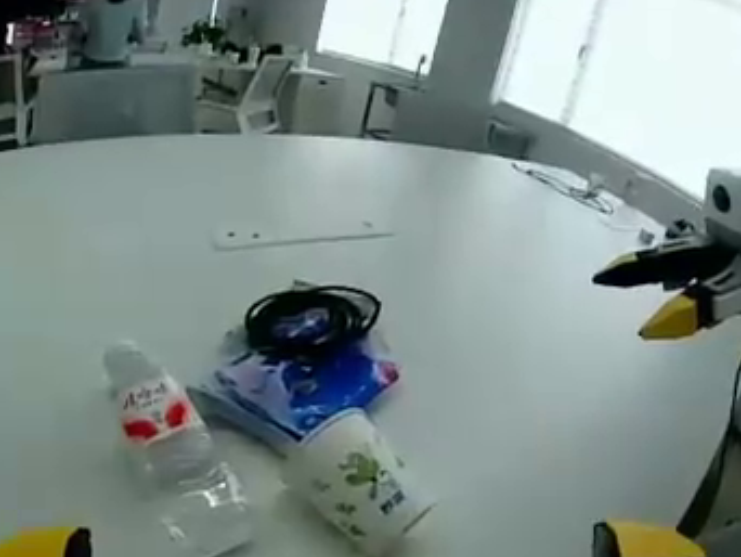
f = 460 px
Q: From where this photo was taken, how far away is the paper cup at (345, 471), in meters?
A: ~0.263 m
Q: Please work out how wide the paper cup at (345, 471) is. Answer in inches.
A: ~2.2 in
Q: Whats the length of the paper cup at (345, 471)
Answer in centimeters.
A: ~8.4 cm
